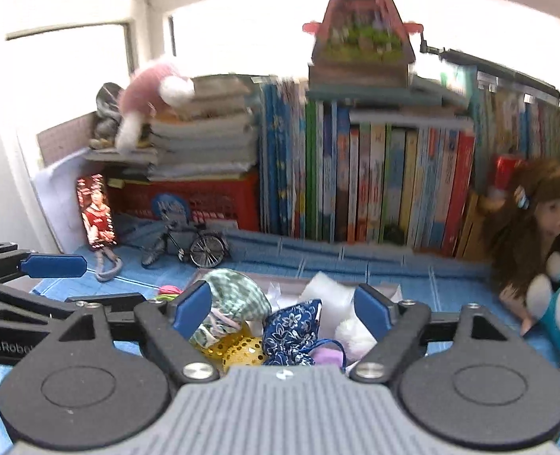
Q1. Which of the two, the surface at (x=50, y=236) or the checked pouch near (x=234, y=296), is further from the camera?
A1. surface at (x=50, y=236)

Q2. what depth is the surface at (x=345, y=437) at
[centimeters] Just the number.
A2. 4

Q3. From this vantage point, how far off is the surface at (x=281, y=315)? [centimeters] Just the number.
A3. 32

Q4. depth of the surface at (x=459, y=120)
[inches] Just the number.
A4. 15

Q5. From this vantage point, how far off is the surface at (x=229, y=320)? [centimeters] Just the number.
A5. 31

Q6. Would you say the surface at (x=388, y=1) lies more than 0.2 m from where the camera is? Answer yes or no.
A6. Yes

